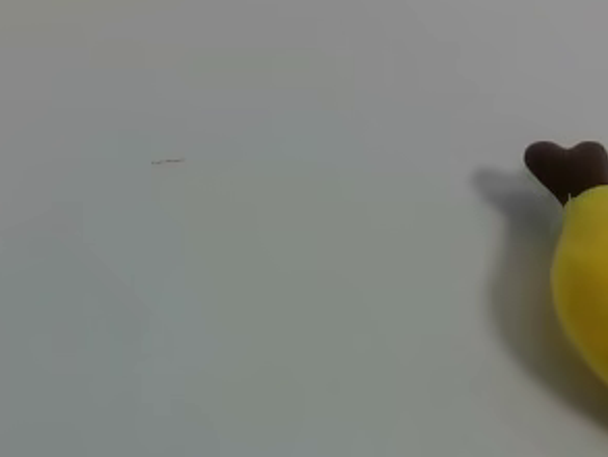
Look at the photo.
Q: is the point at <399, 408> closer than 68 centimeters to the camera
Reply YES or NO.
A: YES
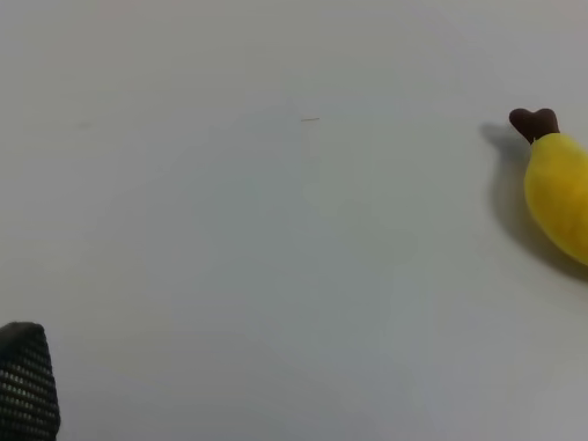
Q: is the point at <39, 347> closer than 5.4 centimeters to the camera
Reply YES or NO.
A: NO
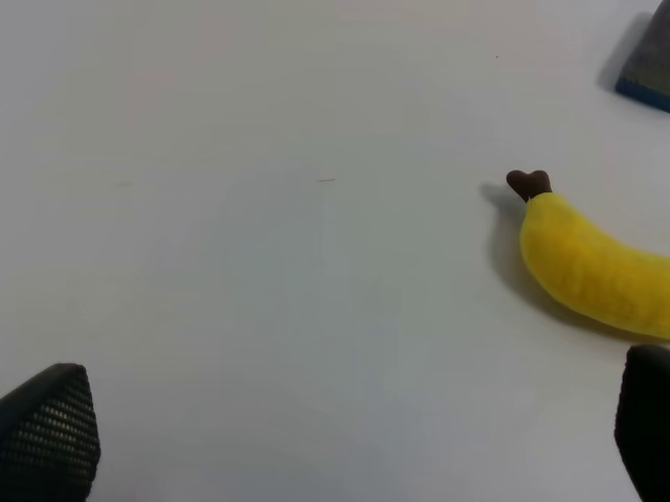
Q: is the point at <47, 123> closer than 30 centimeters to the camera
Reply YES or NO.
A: NO
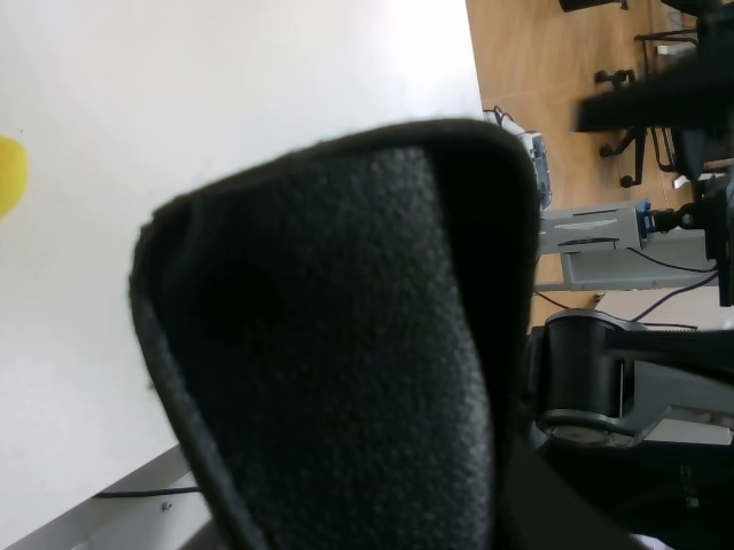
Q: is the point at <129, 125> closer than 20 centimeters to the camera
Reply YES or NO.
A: NO
